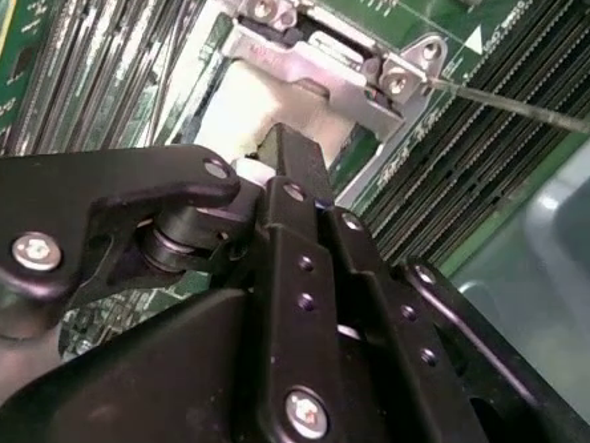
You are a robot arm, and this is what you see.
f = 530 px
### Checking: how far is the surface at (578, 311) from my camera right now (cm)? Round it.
Maybe 16 centimetres.

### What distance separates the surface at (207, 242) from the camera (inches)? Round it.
The camera is 4 inches from the surface at (207, 242).

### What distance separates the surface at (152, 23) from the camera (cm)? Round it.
About 15 centimetres.

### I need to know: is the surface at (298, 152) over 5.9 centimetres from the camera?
Yes

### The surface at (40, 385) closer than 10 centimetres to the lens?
Yes

